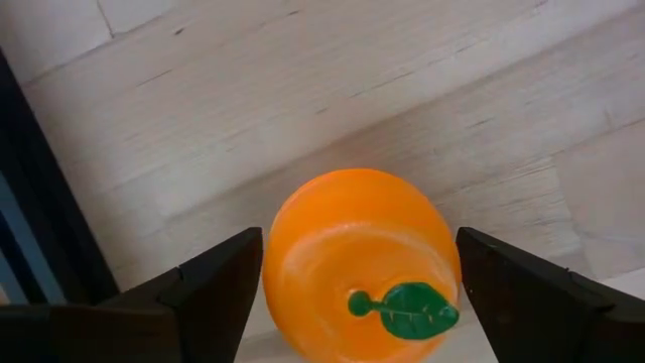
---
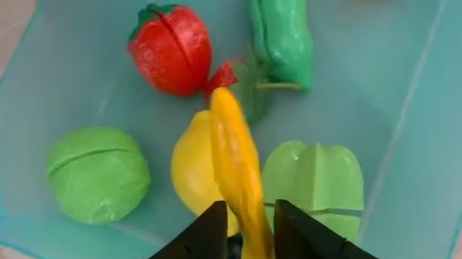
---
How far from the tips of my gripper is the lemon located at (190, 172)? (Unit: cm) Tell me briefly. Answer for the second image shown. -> Approximately 5 centimeters.
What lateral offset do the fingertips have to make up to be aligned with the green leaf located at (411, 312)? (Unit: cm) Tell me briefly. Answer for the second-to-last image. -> That's 1 centimeter to the right.
